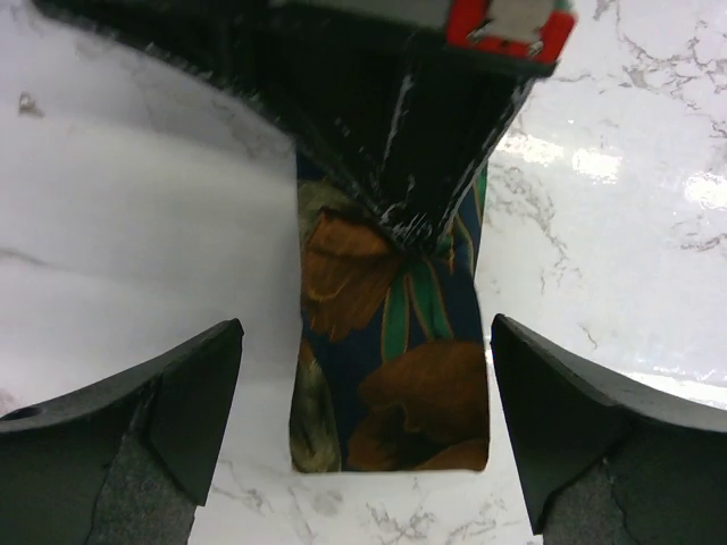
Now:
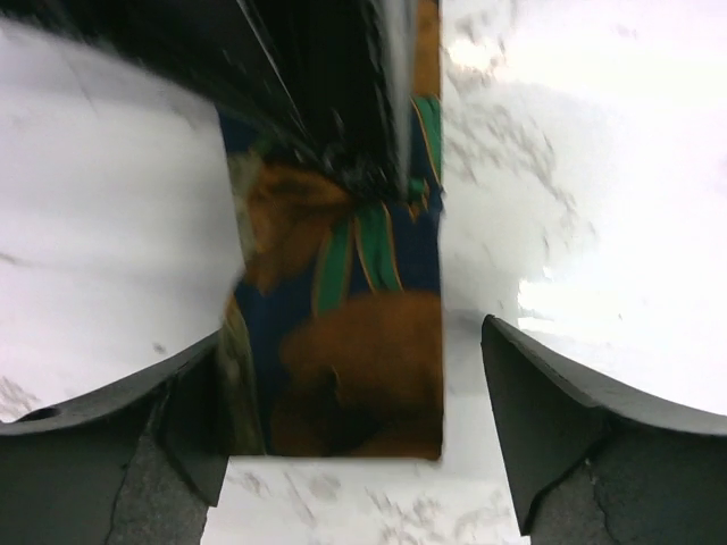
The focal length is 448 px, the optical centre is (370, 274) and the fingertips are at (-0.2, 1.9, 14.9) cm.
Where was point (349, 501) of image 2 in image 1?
[349, 516]
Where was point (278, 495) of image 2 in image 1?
[279, 511]
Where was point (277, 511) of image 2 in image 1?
[276, 528]
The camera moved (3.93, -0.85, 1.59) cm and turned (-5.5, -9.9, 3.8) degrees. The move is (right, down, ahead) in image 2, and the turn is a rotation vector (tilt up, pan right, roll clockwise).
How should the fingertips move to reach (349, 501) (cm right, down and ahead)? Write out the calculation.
In image 1: (349, 516)
Lens distortion: small
With the camera's turn undone = (349, 516) rotated by (5.5, 9.9, -3.8) degrees = (440, 463)
Parallax in x = 440 - 349 = 91 px
Pixels from centre = 440 - 370 = 70 px
Depth = (focal length * move right - pixels from centre * move ahead) / parallax = (448 * 3.93 - 70 * 1.59) / 91 = (1760.64 - 111.3) / 91 = 1649.34 / 91 = 18.1 cm
Right of the camera = (x - centre x) * depth / focal length = (349 - 370) * 18.1 / 448 = -0.8 cm
Down from the camera = (y - centre y) * depth / focal length = (501 - 274) * 18.1 / 448 = 9.2 cm
Offset = (right, down, depth) - fingertips = (-0.8, 9.2, 18.1) - (-0.2, 1.9, 14.9) = (-0.6, 7.3, 3.2) cm
Between the fingers? no
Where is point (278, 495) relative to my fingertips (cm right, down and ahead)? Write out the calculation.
In image 1: (279, 511)
Lens distortion: small
With the camera's turn undone = (279, 511) rotated by (5.5, 9.9, -3.8) degrees = (373, 458)
Parallax in x = 373 - 278 = 95 px
Pixels from centre = 373 - 370 = 3 px
Depth = (focal length * move right - pixels from centre * move ahead) / parallax = (448 * 3.93 - 3 * 1.59) / 95 = (1760.64 - 4.77) / 95 = 1755.87 / 95 = 18.5 cm
Right of the camera = (x - centre x) * depth / focal length = (278 - 370) * 18.5 / 448 = -3.8 cm
Down from the camera = (y - centre y) * depth / focal length = (495 - 274) * 18.5 / 448 = 9.1 cm
Offset = (right, down, depth) - fingertips = (-3.8, 9.1, 18.5) - (-0.2, 1.9, 14.9) = (-3.6, 7.2, 3.6) cm
Between the fingers? no
